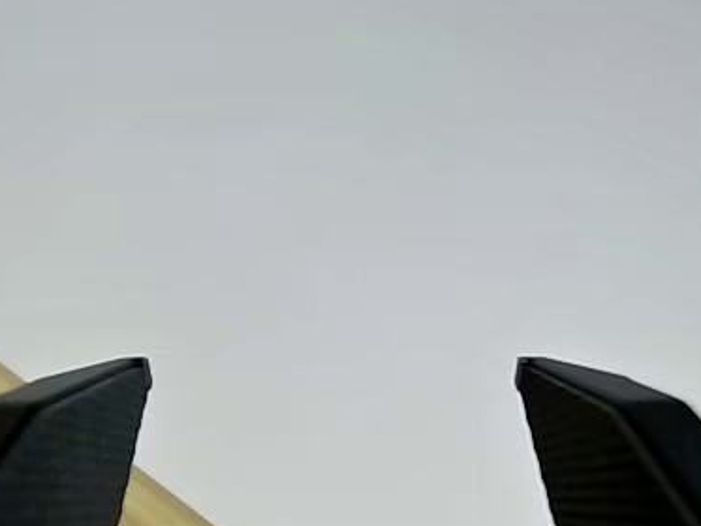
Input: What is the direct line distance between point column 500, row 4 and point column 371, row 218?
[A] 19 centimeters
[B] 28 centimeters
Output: B
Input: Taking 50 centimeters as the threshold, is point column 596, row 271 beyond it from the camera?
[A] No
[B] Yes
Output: B
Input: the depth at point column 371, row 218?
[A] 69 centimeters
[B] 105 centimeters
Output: A
